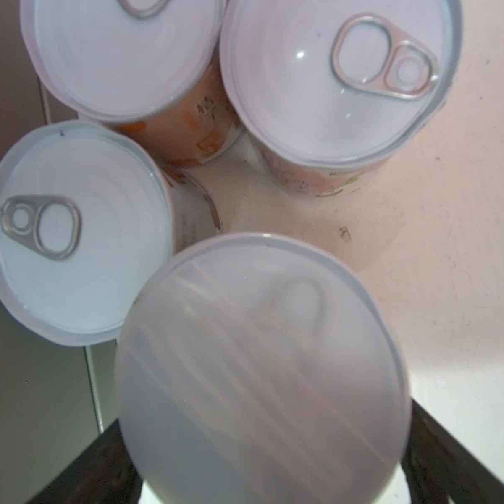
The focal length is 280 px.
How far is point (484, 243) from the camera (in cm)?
14.1
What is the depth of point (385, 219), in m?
0.15
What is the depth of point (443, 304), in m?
0.14
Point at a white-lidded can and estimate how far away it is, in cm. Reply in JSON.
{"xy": [339, 72], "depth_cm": 9.0}
